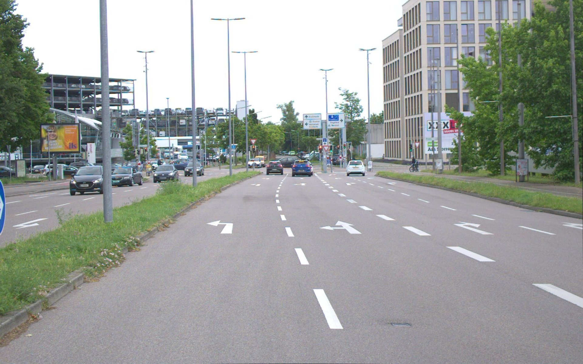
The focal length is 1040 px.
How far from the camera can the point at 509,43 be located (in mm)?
64319

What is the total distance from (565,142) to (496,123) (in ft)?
49.7

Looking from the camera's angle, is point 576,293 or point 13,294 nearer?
point 13,294

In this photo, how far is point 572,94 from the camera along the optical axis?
51.8m

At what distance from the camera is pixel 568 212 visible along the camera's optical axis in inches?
1262

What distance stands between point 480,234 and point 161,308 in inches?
507

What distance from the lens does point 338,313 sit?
10468 mm

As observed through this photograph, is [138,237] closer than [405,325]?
No

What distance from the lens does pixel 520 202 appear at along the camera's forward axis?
127 ft

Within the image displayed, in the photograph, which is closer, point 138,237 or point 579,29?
point 138,237

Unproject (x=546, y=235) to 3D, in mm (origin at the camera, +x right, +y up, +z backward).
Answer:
(5521, -1217, -22394)

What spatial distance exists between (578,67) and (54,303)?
4538 centimetres

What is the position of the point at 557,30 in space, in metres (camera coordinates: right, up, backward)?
(13.68, 7.49, -53.01)

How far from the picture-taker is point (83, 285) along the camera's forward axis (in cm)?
1215

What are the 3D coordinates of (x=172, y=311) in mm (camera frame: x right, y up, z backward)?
(-1200, -1364, -10684)

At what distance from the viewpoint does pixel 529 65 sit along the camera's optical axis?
186 ft

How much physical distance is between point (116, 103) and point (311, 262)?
8.06m

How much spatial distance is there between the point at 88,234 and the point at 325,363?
10861mm

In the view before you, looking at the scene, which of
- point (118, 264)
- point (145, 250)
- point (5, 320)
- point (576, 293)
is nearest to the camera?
point (5, 320)

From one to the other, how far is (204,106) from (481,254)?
1309 inches

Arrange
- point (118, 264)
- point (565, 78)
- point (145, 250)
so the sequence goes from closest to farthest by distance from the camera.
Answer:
1. point (118, 264)
2. point (145, 250)
3. point (565, 78)

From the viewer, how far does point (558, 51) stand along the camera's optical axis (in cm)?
5240

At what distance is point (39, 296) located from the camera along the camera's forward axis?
10.3 m
